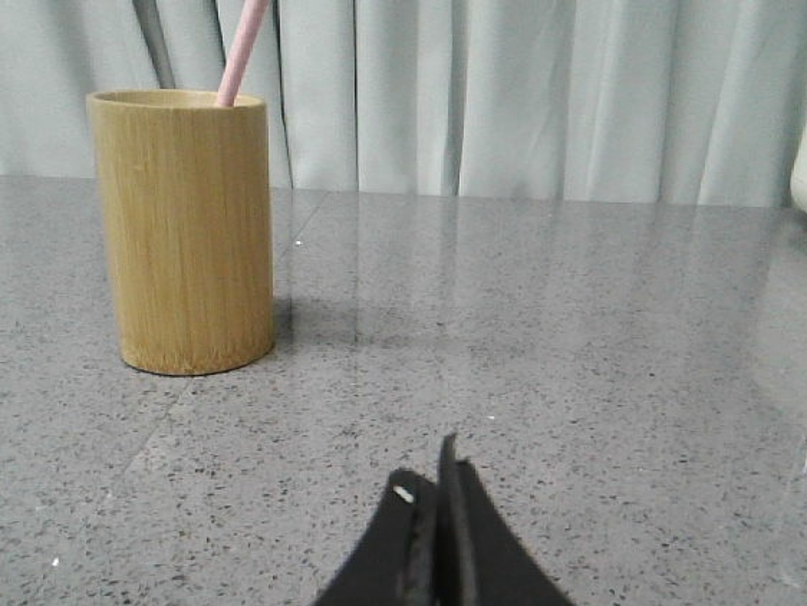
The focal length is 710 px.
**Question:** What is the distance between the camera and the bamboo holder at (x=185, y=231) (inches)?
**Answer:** Approximately 13.0 inches.

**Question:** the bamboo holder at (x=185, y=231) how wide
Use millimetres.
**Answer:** About 77 millimetres.

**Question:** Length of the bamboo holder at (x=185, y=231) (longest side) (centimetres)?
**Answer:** Around 15.2 centimetres, longest side.

